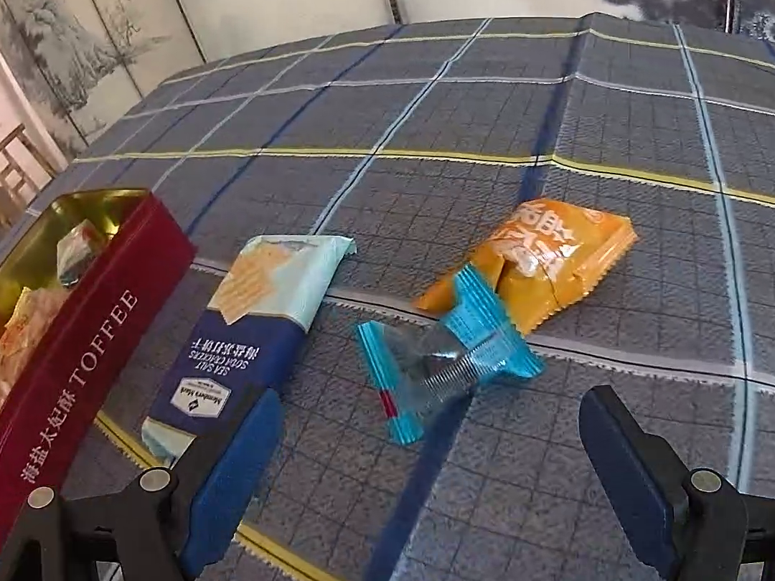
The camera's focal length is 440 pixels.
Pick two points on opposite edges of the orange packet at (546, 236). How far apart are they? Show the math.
Actual size ≈ 4.2 cm
Opposite edges: (522, 204), (588, 293)
Apparent size = √((588 - 522)² + (293 - 204)²) = 111 px
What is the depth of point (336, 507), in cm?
13.3
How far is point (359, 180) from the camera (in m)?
0.258
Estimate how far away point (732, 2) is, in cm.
39.5
